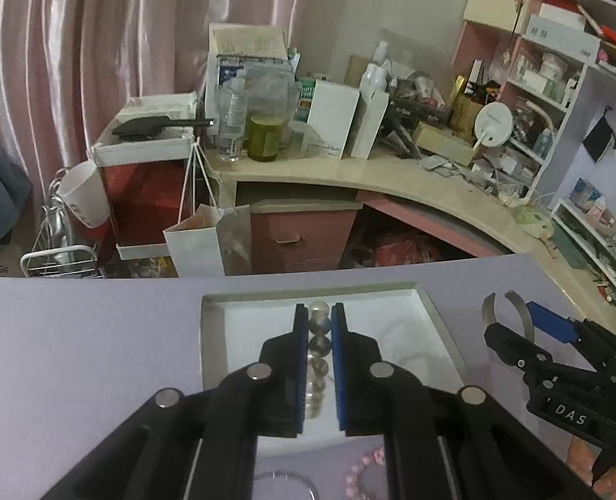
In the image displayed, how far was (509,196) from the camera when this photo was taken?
2.637ft

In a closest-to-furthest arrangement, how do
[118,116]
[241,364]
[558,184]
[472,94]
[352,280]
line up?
[241,364], [352,280], [118,116], [558,184], [472,94]

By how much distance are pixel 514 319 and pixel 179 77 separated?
1.020 m

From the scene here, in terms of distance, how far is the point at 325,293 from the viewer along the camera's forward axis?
1.239 ft

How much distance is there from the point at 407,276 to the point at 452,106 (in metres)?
0.895

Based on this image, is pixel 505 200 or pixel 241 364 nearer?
pixel 241 364

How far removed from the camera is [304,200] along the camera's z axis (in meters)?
0.742

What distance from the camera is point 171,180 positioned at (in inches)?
25.28

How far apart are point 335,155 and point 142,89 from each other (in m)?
0.596

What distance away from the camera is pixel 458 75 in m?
0.979

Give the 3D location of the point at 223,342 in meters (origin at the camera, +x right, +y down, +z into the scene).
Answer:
(-0.095, 0.105, 0.318)

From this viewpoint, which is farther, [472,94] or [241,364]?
[472,94]

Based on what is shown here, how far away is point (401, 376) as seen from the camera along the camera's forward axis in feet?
0.232

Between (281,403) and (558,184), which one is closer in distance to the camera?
(281,403)

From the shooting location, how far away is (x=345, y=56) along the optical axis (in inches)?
33.85

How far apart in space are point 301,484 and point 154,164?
0.723 meters

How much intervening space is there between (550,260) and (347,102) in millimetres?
689

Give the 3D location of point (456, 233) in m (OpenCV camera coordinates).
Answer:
(0.392, -0.041, 0.720)

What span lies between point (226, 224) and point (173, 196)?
0.139 metres

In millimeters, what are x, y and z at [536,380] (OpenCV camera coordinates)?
(129, 76, 121)

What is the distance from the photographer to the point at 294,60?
656mm

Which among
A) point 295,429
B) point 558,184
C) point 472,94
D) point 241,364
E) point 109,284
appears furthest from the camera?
point 472,94

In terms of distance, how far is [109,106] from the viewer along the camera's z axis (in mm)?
683
